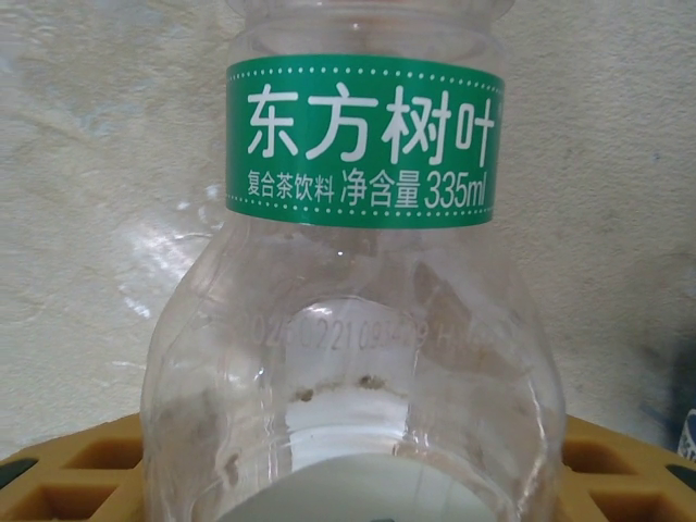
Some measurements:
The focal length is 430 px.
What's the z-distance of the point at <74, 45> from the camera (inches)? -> 3.5
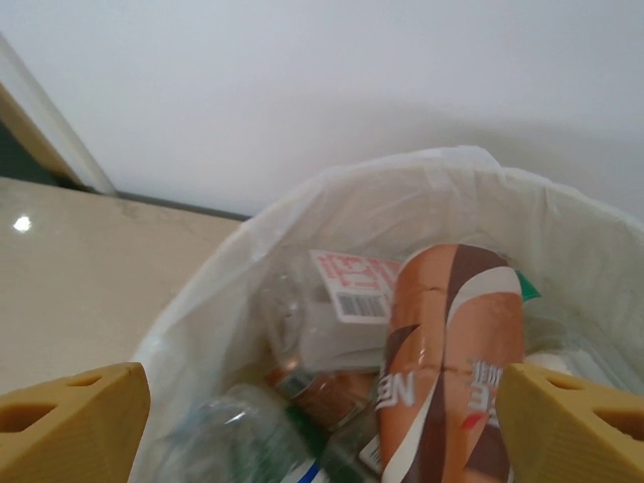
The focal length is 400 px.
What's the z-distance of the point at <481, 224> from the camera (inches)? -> 9.1
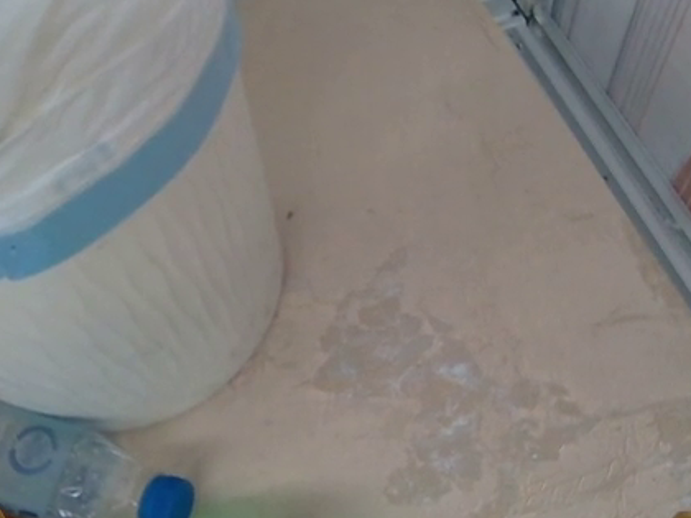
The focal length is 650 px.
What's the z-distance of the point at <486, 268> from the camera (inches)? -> 17.4
